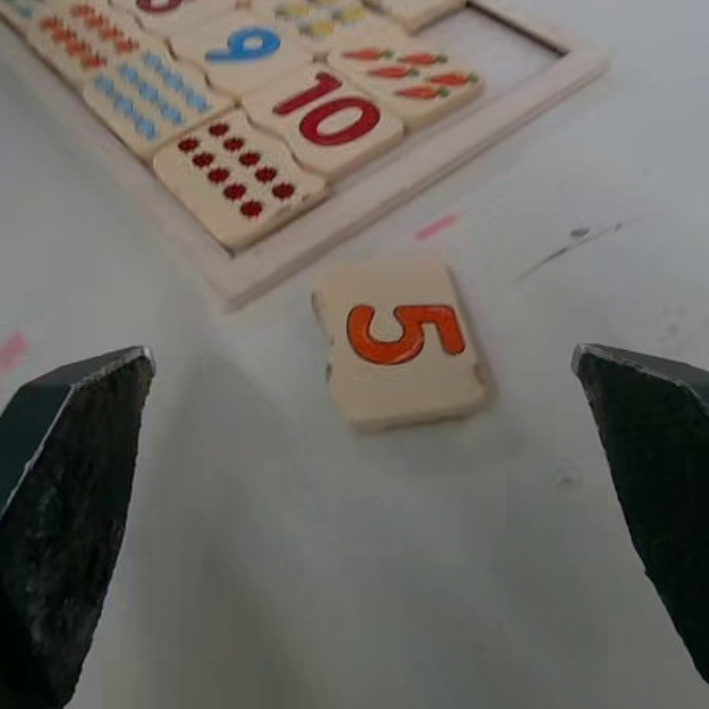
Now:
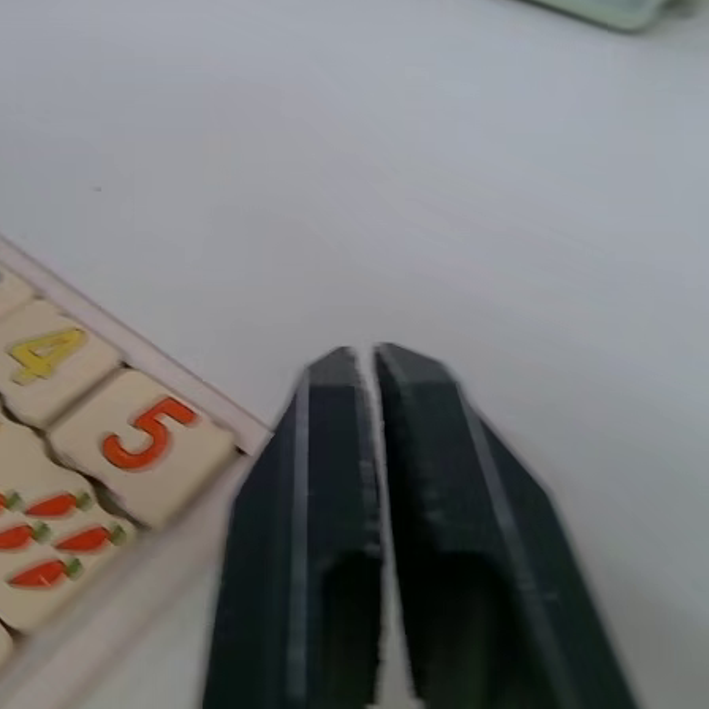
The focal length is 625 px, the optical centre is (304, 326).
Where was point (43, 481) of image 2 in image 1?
[407, 45]
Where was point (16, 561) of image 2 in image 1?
[398, 84]
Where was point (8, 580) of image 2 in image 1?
[395, 93]
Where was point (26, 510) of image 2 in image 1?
[398, 59]
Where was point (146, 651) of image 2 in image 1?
[501, 147]
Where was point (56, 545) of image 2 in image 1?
[426, 79]
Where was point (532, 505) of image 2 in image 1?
on the gripper
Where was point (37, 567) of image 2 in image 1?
[415, 88]
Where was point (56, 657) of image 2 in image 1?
[436, 138]
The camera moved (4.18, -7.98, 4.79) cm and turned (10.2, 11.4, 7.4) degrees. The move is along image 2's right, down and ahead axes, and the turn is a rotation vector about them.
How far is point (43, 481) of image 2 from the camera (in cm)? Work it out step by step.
Same point in image 1: (407, 45)
Lens distortion: small
Corrected for the turn = (407, 45) rotated by (-10.2, -11.4, -7.4) degrees = (252, 169)
Shift in y = 169 - 481 = -312 px
Pixels from centre = 169 - 326 = -157 px
Depth = (focal length × move down - pixels from centre × move ahead) / shift = (625 × (-7.98) - (-157) × 4.79) / (-312) = (-4987.5 - (-752.03)) / (-312) = -4235.47 / (-312) = 13.6 cm
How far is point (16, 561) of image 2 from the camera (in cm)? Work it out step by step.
Same point in image 1: (398, 84)
Lens distortion: small
Corrected for the turn = (398, 84) rotated by (-10.2, -11.4, -7.4) degrees = (248, 204)
Shift in y = 204 - 561 = -357 px
Pixels from centre = 204 - 326 = -122 px
Depth = (focal length × move down - pixels from centre × move ahead) / shift = (625 × (-7.98) - (-122) × 4.79) / (-357) = (-4987.5 - (-584.38)) / (-357) = -4403.12 / (-357) = 12.3 cm
